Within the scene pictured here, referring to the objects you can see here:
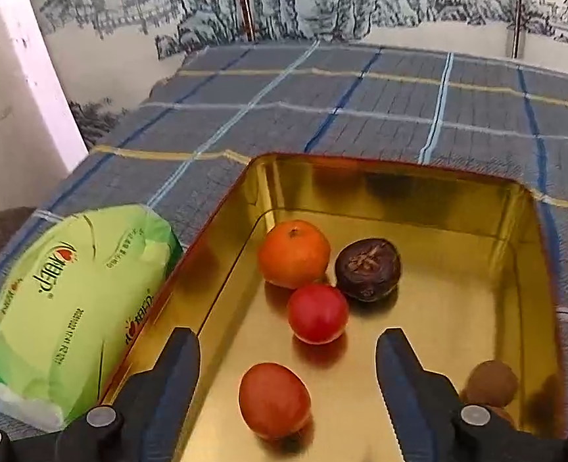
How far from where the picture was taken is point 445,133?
1.149 ft

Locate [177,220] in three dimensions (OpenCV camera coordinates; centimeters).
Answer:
(-8.1, -0.8, 30.1)

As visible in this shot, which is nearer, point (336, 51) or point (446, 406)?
point (446, 406)

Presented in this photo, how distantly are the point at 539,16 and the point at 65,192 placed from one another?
0.779 metres

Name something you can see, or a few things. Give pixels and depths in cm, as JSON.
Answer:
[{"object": "tangerine", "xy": [294, 254], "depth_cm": 21.6}, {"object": "gold tin", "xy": [544, 247], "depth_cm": 17.1}, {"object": "orange-red fruit", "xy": [275, 400], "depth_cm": 14.8}, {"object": "red tomato", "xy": [319, 313], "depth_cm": 19.2}, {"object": "dark brown fruit", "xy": [368, 268], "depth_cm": 21.5}]

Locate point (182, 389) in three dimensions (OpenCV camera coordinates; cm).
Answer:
(-2.6, 4.0, 9.5)

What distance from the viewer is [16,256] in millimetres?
294

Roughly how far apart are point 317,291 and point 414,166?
9.7cm

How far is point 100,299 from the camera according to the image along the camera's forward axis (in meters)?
0.178

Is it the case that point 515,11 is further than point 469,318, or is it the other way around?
point 515,11

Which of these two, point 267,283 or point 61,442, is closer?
point 61,442

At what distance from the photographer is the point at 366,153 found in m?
0.338

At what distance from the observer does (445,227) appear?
0.831 ft

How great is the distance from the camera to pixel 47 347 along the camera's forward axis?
0.510 feet

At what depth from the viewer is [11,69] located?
0.749 metres

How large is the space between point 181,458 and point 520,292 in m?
0.199

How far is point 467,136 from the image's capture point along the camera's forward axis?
1.123ft

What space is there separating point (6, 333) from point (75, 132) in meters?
0.918
